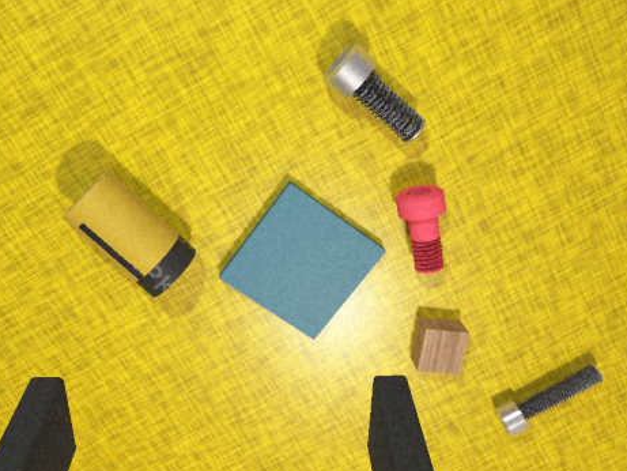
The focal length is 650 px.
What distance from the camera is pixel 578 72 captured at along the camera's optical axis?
341 mm

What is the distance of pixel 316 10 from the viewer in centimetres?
31.7

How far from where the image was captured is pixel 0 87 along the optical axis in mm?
313

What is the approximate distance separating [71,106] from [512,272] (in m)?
0.255

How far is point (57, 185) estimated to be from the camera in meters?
0.331

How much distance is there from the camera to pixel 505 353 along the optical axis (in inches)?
15.32

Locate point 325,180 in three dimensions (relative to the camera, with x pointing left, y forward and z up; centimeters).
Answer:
(-0.6, 34.5, 2.9)

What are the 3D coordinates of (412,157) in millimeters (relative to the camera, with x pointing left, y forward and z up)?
(-52, 346, 41)

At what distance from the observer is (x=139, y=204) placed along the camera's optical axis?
0.318 meters

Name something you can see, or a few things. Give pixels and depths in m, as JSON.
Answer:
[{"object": "battery", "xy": [131, 234], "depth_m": 0.310}, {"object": "bolt", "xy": [423, 225], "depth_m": 0.337}, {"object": "tile", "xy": [301, 260], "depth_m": 0.350}, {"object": "block", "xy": [439, 346], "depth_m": 0.365}]

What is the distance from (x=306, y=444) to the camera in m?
0.396

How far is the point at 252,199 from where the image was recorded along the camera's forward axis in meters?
0.344
